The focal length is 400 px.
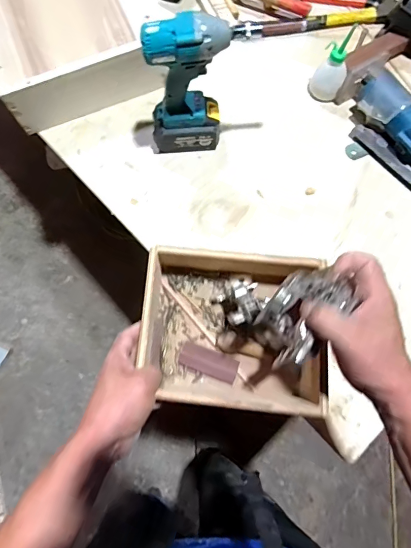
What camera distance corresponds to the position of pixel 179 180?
0.729 meters

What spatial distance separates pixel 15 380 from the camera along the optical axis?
1411 mm

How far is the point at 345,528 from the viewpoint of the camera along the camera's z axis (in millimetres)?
1349

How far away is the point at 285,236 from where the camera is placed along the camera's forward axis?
0.695 meters

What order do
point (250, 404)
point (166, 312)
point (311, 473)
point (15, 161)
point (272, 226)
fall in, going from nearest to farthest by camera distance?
point (250, 404)
point (166, 312)
point (272, 226)
point (311, 473)
point (15, 161)

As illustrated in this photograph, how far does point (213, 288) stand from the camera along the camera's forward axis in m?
0.549

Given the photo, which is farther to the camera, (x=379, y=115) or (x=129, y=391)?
(x=379, y=115)

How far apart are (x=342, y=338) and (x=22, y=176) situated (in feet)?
5.540

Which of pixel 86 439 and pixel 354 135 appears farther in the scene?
pixel 354 135

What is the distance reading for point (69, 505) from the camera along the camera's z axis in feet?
1.205

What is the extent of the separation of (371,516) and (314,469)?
7.76 inches

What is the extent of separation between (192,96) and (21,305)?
113.8 centimetres

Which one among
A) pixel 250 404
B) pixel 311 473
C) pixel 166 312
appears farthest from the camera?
pixel 311 473

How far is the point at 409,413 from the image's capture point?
366mm

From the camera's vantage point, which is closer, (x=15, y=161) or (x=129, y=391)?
(x=129, y=391)

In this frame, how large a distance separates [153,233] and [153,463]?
96.8 cm

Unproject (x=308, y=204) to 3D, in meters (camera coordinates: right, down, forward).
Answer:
(0.184, -0.128, 0.716)

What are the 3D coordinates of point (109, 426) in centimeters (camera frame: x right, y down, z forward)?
(-9.1, 14.2, 38.7)

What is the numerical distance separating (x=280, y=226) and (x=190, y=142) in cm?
22.5

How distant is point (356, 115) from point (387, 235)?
245 millimetres

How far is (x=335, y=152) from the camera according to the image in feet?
2.465

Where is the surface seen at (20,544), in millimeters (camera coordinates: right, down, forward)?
(-154, 220, 344)

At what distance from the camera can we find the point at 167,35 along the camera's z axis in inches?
20.03
